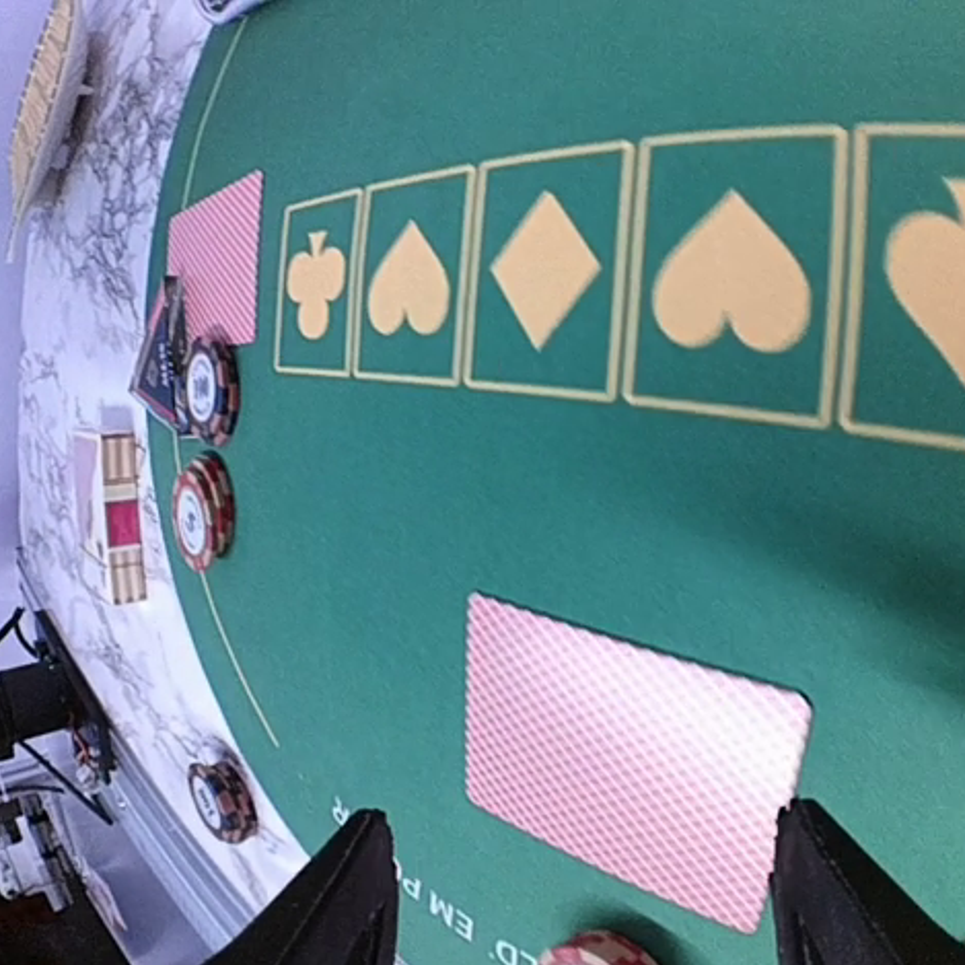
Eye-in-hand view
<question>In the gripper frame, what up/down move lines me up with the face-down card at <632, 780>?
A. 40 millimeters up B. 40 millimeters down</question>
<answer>B</answer>
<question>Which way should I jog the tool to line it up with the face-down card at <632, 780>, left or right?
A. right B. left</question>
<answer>A</answer>
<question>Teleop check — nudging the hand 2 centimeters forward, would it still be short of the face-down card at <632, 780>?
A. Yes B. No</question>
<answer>A</answer>
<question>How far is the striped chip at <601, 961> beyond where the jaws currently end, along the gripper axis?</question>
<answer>20 millimeters</answer>
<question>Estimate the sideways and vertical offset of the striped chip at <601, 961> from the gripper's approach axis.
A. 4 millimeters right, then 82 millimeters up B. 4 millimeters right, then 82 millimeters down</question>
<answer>B</answer>
